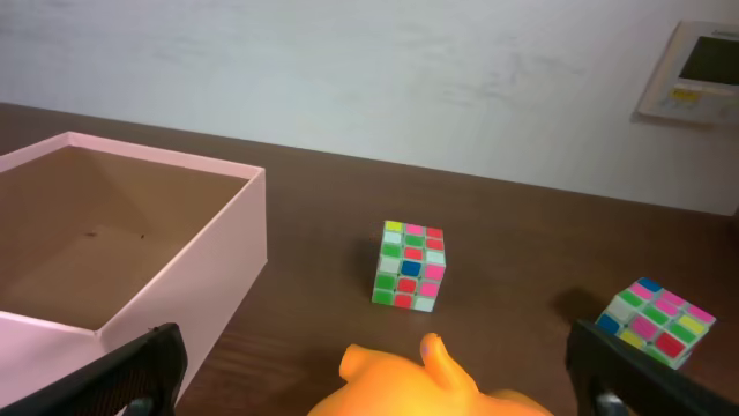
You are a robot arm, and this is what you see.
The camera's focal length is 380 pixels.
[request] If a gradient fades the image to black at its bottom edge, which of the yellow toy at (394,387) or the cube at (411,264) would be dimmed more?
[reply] the yellow toy
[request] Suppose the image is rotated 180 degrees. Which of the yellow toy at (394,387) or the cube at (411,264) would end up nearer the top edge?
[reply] the yellow toy
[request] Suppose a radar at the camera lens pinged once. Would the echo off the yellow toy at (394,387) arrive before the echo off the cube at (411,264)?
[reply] yes
